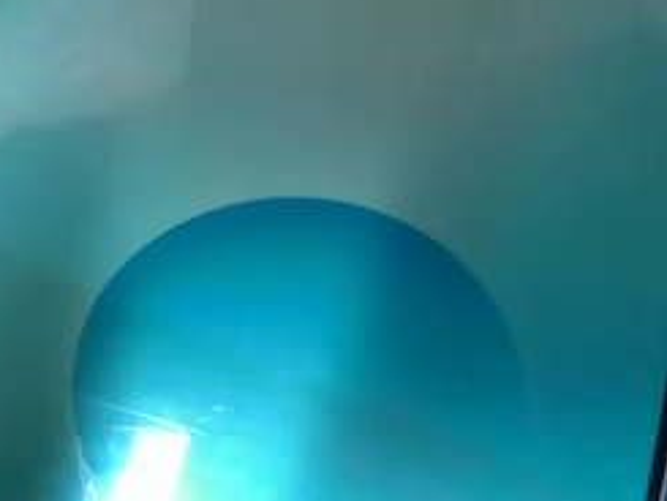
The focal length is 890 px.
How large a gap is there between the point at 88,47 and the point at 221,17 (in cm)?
1.1

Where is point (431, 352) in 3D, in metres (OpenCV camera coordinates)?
(0.009, 0.009, 0.080)

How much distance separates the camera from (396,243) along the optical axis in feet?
0.253

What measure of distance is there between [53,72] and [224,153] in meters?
0.015

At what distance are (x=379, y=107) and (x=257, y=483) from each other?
0.124 ft

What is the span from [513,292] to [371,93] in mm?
22

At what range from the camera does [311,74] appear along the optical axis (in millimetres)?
72

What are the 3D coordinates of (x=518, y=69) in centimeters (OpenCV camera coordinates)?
(1.5, -1.4, 7.1)

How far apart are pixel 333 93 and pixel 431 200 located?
1.2 cm

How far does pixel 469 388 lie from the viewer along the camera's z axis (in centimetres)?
8.2

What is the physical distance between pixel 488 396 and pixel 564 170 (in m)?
0.022

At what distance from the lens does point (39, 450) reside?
84 millimetres

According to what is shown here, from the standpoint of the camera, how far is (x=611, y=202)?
7.5cm

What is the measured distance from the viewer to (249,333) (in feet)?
0.260

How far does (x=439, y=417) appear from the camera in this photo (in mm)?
83

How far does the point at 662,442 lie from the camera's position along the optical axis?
8.4 cm

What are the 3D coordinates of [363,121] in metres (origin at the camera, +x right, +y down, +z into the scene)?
(0.002, -0.011, 0.073)

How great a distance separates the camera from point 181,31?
0.070m
